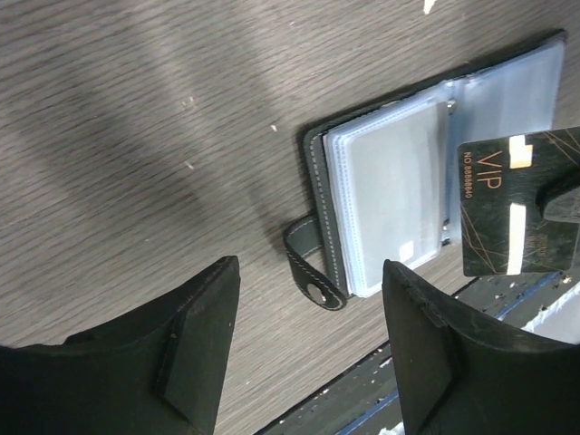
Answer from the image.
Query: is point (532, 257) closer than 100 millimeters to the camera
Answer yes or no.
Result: No
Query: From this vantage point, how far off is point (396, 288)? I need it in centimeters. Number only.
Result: 12.0
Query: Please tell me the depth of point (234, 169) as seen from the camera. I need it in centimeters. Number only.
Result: 15.3
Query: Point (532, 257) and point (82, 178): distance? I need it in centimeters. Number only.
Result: 20.2
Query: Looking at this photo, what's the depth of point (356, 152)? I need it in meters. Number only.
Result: 0.161
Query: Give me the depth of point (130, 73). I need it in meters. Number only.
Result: 0.124
